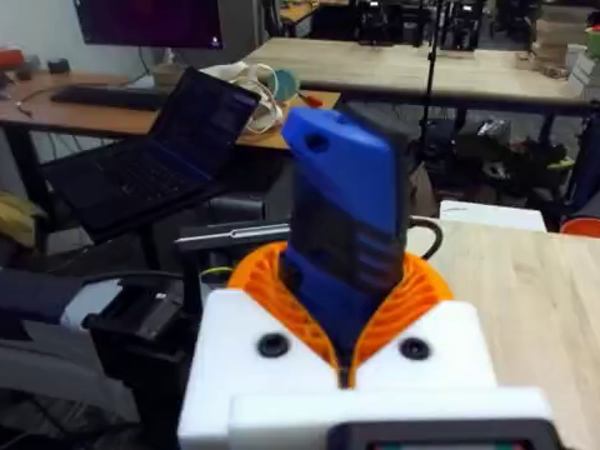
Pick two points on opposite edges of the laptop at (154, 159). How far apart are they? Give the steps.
Real span ≈ 40.9 cm
Edge pixels: (75, 213), (253, 92)
Apparent span = sqrt((253 - 75)^2 + (213 - 92)^2) = 215 px
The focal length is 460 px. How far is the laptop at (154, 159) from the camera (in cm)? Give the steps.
Depth = focal length * real span / apparent span = 460 * 40.9 / 215 = 87.5 cm
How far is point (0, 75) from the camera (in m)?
1.87
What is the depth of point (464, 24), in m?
2.72
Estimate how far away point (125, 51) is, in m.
2.82
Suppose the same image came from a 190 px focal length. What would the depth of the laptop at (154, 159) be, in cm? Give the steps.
Depth = focal length * real span / apparent span = 190 * 40.9 / 215 = 36.1 cm
